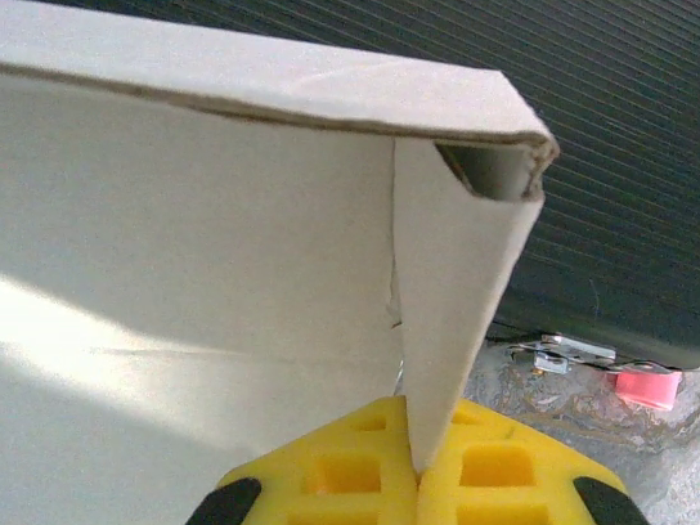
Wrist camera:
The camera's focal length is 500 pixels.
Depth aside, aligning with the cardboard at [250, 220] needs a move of 4.0 centimeters left and 2.3 centimeters up.
